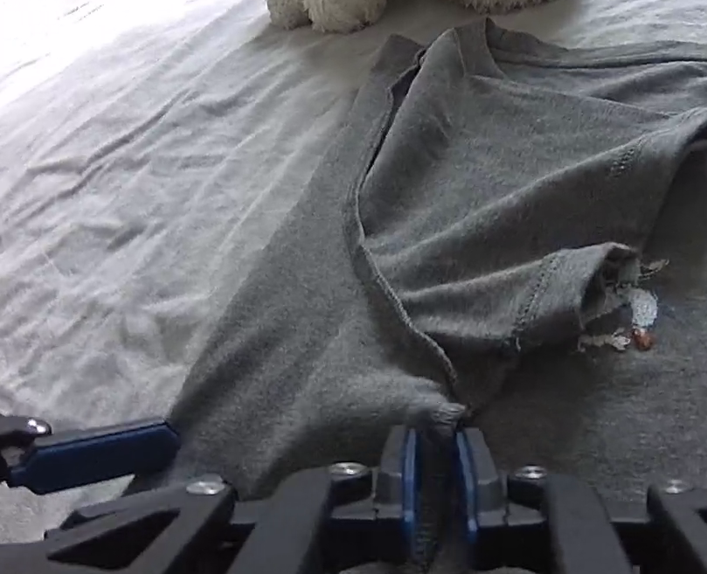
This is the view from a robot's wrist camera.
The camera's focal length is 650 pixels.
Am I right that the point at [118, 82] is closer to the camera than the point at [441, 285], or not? no
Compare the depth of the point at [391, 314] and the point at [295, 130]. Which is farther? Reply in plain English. The point at [295, 130] sits farther back.
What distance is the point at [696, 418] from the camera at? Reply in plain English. About 151 millimetres.
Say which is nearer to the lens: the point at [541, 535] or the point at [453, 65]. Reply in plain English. That's the point at [541, 535].
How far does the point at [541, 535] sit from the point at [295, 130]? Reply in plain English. roughly 297 millimetres
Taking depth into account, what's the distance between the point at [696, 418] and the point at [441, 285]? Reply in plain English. Approximately 87 millimetres.
